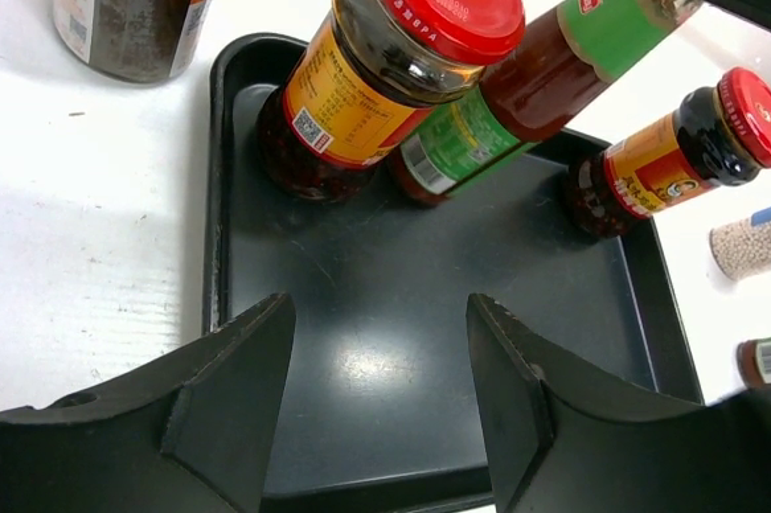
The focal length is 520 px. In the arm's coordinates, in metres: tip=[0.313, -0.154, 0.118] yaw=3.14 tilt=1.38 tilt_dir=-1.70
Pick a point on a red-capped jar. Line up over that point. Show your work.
Red-capped jar: pixel (729, 131)
Going straight down, the gripper lands at: (257, 373)
Offset right in the image: about 0.215 m
Offset up in the image: about 0.137 m
Image right, in the arm's axes = (cos(yaw), sin(yaw)) = (cos(3.14), sin(3.14)) = (-1.000, 0.002)
Image up, in the arm's axes = (-sin(yaw), cos(yaw)) = (-0.002, -1.000)
Move = offset right * image right + offset up * image up = 0.215 * (-1.000, 0.002) + 0.137 * (-0.002, -1.000) = (-0.215, -0.137) m
Target = tip + move = (0.313, -0.154) + (-0.215, -0.137) = (0.098, -0.291) m
Length of the move = sqrt((-0.215)^2 + (-0.137)^2) = 0.255 m
Lined up before moving (within 0.02 m)? 0.255 >= 0.02, so no
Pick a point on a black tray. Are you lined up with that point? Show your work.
Black tray: pixel (380, 444)
Going straight down, the gripper lands at: (257, 373)
Offset right in the image: about 0.064 m
Offset up in the image: about -0.027 m
Image right, in the arm's axes = (cos(yaw), sin(yaw)) = (cos(3.14), sin(3.14)) = (-1.000, 0.002)
Image up, in the arm's axes = (-sin(yaw), cos(yaw)) = (-0.002, -1.000)
Move = offset right * image right + offset up * image up = 0.064 * (-1.000, 0.002) + (-0.027) * (-0.002, -1.000) = (-0.064, 0.027) m
Target = tip + move = (0.313, -0.154) + (-0.064, 0.027) = (0.249, -0.127) m
Length of the move = sqrt((-0.064)^2 + 0.027^2) = 0.069 m
Lined up (within 0.02 m)? 0.069 >= 0.02, so no
